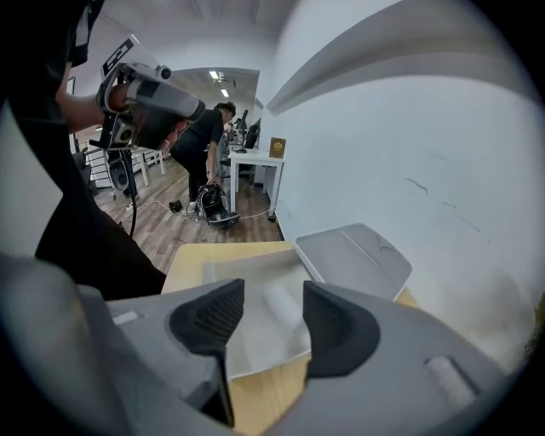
Any box in view? yes
